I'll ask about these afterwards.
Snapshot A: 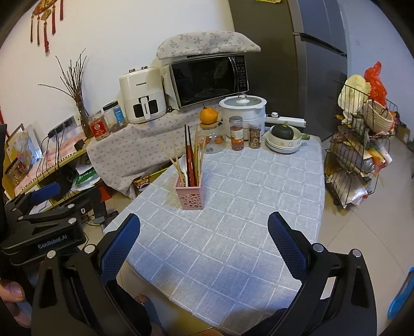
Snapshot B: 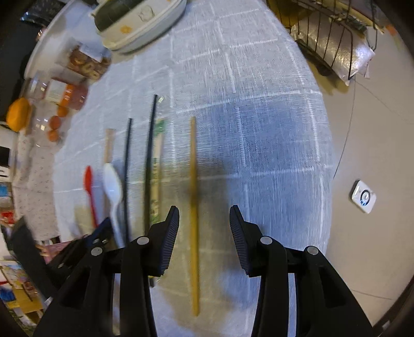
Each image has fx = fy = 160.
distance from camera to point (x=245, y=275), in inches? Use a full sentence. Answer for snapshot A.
Seen from the camera, point (x=245, y=275) lies at a depth of 12.0 inches.
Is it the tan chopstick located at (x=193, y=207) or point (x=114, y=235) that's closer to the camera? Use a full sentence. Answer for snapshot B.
In the depth comparison of the tan chopstick located at (x=193, y=207) and point (x=114, y=235), the closer one is the tan chopstick located at (x=193, y=207).
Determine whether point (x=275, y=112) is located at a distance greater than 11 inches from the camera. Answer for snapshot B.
no
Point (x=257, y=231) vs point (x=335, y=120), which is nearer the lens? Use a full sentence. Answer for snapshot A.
Between point (x=257, y=231) and point (x=335, y=120), the one that comes first in depth is point (x=257, y=231).
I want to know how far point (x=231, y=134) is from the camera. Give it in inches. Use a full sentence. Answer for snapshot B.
Point (x=231, y=134) lies at roughly 5.5 inches from the camera.
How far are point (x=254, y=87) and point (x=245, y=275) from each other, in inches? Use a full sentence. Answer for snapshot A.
The segment joining point (x=254, y=87) and point (x=245, y=275) has a length of 45.0 inches.
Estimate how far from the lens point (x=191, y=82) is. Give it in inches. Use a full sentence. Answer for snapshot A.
As far as I can tell, point (x=191, y=82) is 28.3 inches from the camera.
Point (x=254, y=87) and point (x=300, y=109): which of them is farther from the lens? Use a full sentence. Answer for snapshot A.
Comparing point (x=300, y=109) and point (x=254, y=87), the more distant object is point (x=254, y=87).
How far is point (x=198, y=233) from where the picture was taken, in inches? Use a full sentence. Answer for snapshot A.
From the lens, point (x=198, y=233) is about 16.6 inches away.
